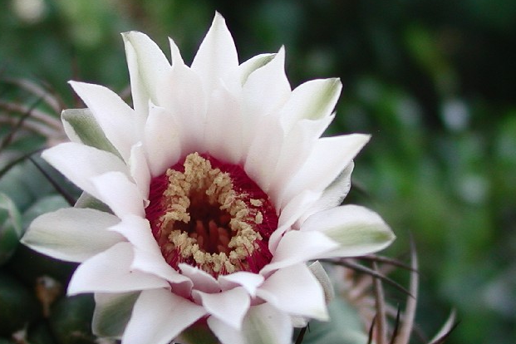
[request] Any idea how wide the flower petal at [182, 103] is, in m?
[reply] 0.006
